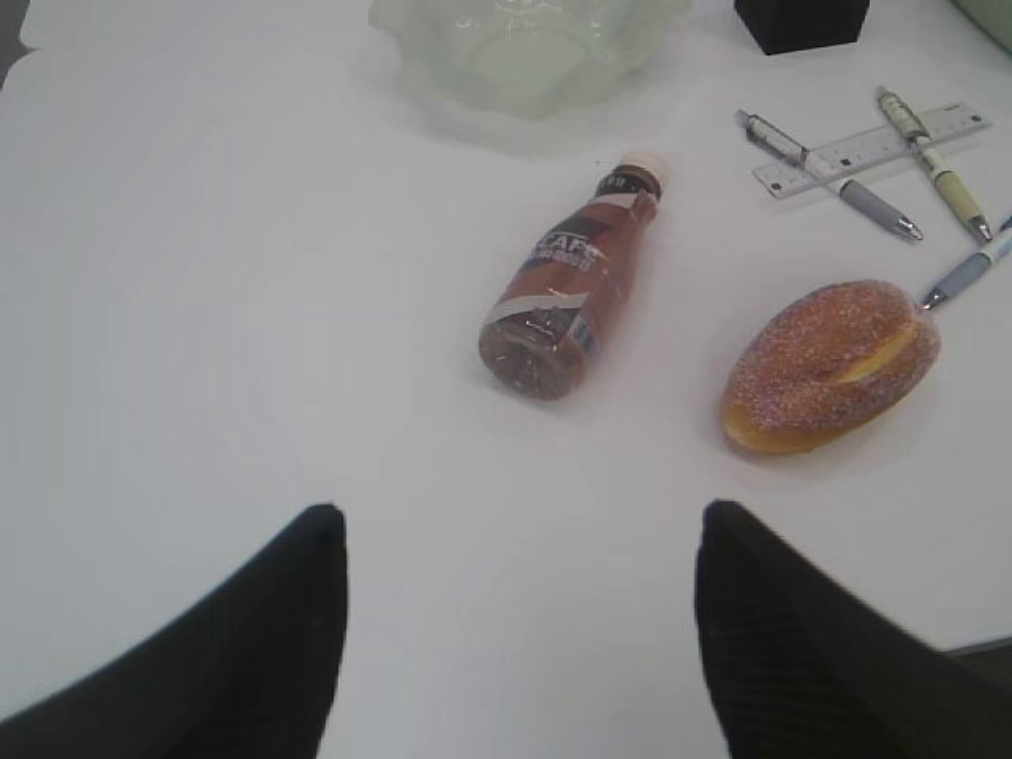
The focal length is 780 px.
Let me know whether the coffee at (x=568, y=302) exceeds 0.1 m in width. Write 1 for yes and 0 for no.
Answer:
0
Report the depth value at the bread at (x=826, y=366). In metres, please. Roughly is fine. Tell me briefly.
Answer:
About 0.35 m.
